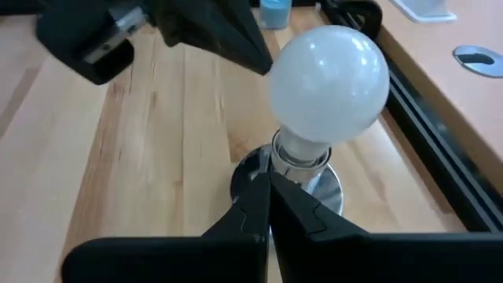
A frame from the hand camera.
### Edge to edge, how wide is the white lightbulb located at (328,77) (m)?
About 0.06 metres

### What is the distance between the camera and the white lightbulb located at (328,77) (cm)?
About 11 centimetres

